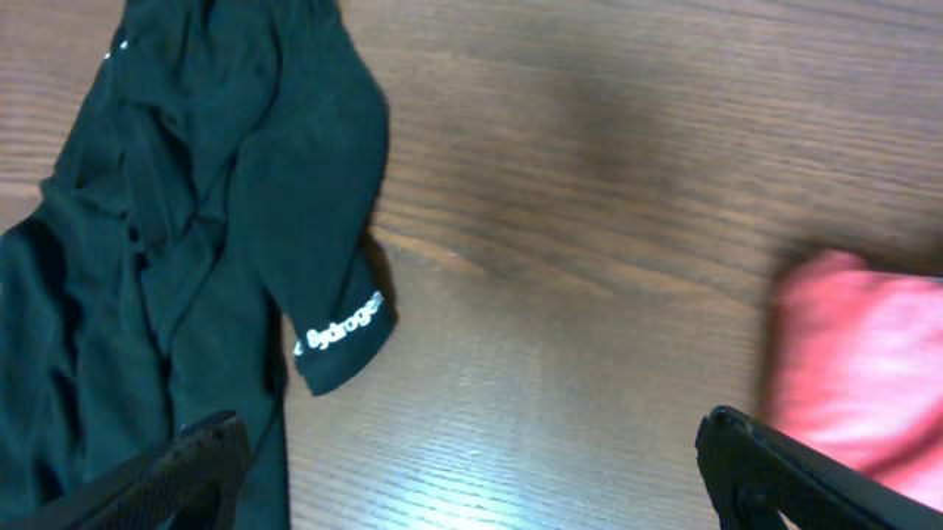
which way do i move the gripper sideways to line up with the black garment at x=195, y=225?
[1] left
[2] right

[1]

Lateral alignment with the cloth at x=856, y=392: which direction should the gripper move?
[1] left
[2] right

[2]

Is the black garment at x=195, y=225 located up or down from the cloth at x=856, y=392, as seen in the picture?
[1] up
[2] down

[1]

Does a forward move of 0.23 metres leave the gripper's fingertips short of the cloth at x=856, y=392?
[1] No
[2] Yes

[1]

